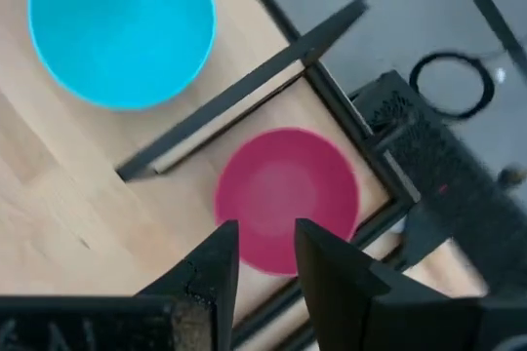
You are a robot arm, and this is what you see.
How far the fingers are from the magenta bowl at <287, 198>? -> From the end effector fingertips to the magenta bowl at <287, 198> it is 251 mm.
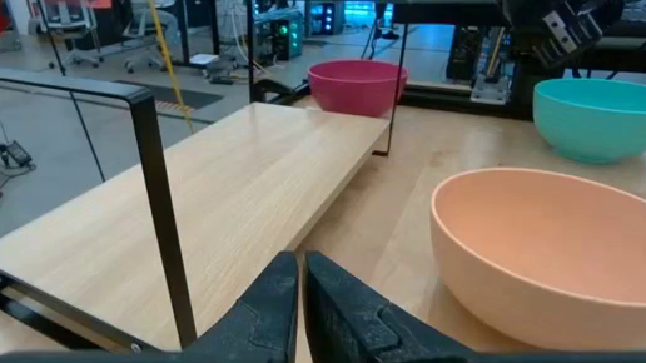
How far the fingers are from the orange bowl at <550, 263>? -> From the end effector fingertips to the orange bowl at <550, 263> it is 285 mm.
